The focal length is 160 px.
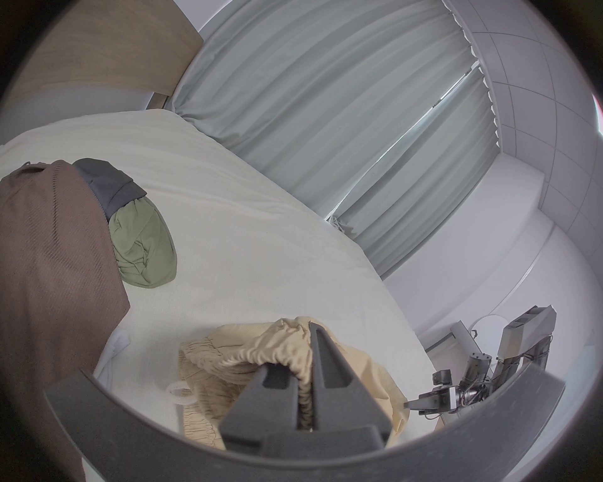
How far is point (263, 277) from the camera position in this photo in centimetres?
34.1

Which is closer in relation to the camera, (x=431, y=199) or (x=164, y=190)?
(x=164, y=190)

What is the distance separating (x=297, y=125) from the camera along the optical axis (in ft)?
2.98

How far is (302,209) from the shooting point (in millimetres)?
1065

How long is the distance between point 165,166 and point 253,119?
720 mm

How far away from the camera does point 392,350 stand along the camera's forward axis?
480 millimetres

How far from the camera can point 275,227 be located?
562mm

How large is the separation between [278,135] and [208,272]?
39.43 inches

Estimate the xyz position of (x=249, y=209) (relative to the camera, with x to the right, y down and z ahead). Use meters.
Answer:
(-0.170, -0.105, 0.516)

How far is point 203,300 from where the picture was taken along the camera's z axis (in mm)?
212

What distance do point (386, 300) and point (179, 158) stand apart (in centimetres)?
123.7

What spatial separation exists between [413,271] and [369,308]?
1.67m

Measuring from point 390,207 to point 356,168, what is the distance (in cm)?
59.6

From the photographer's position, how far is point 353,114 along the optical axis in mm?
898

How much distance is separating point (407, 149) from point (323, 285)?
1.36m

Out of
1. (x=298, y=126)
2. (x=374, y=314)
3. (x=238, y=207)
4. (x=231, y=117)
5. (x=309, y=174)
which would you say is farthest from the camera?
(x=309, y=174)

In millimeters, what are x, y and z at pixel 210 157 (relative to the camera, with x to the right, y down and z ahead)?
(-391, -361, 601)

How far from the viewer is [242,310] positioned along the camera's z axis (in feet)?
0.81

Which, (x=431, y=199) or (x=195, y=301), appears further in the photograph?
(x=431, y=199)

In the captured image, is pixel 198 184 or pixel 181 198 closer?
pixel 181 198

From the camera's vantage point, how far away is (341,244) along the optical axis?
109.2 centimetres

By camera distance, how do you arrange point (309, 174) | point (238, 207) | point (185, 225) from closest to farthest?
1. point (185, 225)
2. point (238, 207)
3. point (309, 174)

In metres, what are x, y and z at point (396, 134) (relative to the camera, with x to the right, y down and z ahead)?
(0.746, -0.834, 1.018)
